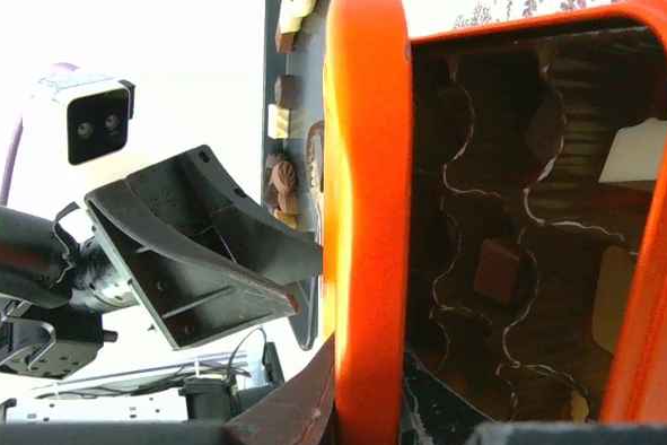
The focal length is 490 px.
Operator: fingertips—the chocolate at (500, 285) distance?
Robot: approx. 2.1in
